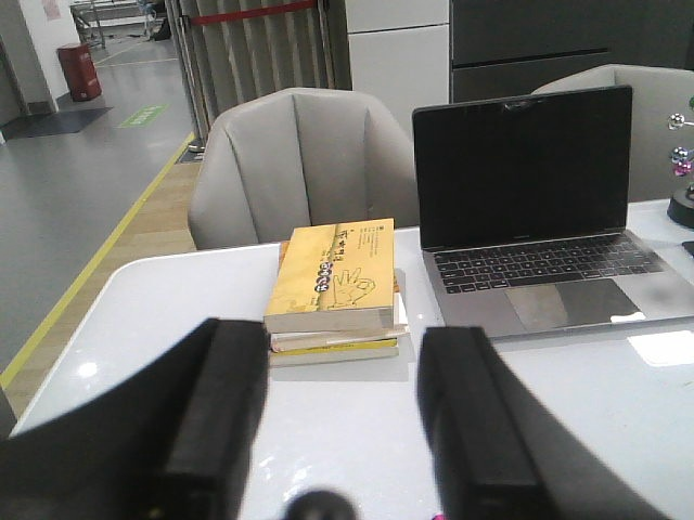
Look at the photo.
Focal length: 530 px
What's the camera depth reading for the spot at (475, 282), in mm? 695 mm.
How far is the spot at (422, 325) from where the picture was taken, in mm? 641 mm.
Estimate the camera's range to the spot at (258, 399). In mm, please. 97 mm.
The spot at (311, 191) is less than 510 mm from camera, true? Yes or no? No.
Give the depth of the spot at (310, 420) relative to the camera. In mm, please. 528 mm.
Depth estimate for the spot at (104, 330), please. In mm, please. 695 mm.
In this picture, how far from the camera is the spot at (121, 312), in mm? 727 mm.
